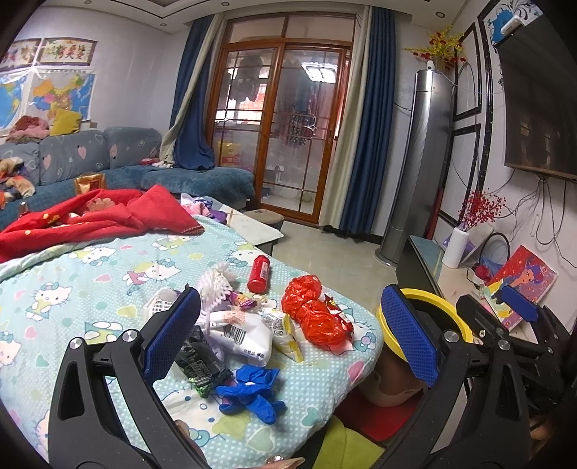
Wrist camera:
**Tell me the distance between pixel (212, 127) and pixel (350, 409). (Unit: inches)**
It's about 119.3 in.

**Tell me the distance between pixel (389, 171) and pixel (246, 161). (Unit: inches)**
It's about 65.9 in.

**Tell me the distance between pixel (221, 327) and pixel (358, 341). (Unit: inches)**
It's about 8.0 in.

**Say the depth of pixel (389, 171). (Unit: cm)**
That's 199.5 cm.

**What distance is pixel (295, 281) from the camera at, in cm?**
About 35.6 cm.

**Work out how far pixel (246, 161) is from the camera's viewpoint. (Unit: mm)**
Maybe 2636 mm.

